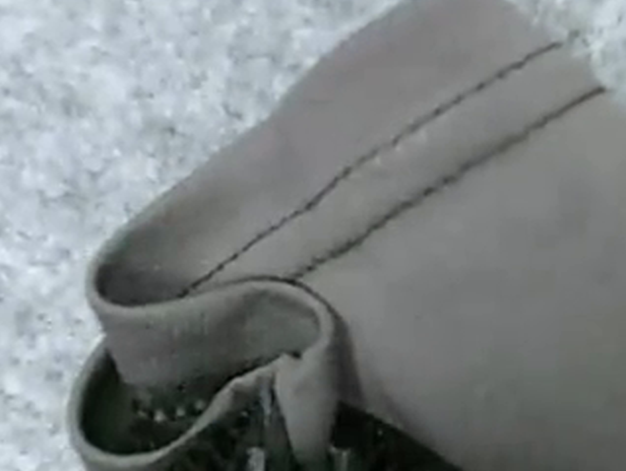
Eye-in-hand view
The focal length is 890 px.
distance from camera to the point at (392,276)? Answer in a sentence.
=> I'd say 11.8 cm.
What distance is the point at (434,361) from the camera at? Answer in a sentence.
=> That's 12.0 cm.
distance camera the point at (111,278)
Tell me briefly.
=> Estimated at 11.6 cm.
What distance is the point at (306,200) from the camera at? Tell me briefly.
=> 11.6 cm from the camera.
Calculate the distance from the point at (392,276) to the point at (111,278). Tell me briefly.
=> About 3.7 cm, straight-line.
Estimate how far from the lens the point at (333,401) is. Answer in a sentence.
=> I'd estimate 11.9 cm.
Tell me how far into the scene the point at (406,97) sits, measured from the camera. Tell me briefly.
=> Approximately 11.5 cm.
